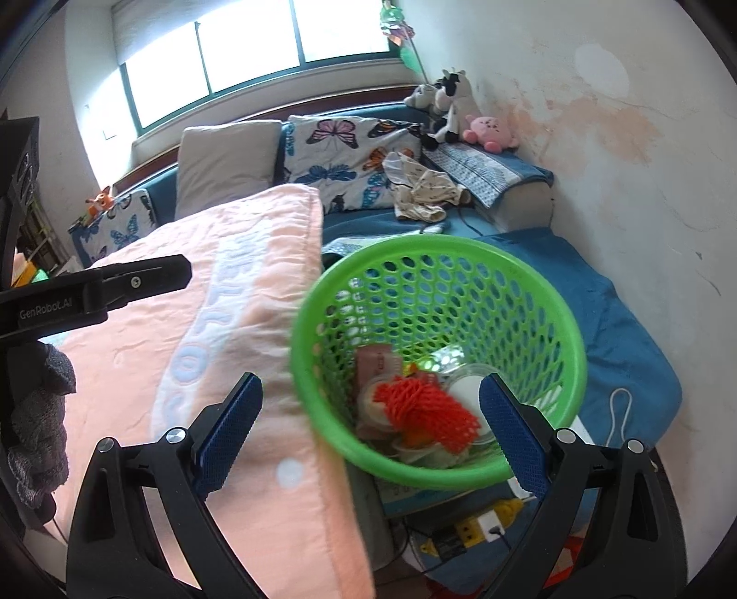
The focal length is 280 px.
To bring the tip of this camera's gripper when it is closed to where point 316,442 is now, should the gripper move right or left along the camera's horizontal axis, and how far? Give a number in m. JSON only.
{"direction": "left", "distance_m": 0.041}

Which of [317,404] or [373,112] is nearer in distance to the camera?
[317,404]

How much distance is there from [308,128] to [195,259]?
0.904m

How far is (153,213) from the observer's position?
3.560ft

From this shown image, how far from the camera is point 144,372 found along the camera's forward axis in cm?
24.8

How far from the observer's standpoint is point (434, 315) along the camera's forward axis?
1.307ft

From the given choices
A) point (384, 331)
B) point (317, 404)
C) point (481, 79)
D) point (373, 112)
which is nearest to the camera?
point (317, 404)

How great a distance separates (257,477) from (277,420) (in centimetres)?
5.0

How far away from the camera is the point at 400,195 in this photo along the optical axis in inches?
39.04

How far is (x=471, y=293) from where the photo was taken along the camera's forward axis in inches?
13.79

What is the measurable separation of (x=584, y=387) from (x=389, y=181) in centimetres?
100.4

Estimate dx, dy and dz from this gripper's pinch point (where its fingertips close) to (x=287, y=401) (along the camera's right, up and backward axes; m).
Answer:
(-0.068, -0.047, -0.081)

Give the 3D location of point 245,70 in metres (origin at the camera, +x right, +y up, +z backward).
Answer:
(-0.884, 1.600, -1.376)

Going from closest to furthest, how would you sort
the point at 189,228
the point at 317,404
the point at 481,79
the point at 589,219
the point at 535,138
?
the point at 317,404 → the point at 189,228 → the point at 589,219 → the point at 535,138 → the point at 481,79

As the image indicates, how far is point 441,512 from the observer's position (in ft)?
1.137

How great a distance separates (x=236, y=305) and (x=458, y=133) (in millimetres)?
1072

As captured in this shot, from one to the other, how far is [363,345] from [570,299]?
1.918ft

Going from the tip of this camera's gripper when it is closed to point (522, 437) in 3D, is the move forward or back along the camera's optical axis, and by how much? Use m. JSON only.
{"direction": "back", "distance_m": 0.055}

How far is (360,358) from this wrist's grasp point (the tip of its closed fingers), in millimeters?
206

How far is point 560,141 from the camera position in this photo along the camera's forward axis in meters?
0.651

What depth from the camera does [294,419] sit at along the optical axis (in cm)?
19.9

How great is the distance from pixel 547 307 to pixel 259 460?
12.03 inches

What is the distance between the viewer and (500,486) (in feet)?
1.179

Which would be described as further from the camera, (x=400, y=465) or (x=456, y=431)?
(x=456, y=431)

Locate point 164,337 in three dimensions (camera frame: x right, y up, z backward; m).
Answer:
(-0.258, -0.050, -0.285)

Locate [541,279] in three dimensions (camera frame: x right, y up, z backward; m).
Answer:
(0.188, 0.020, -0.274)

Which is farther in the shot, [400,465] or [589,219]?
[589,219]
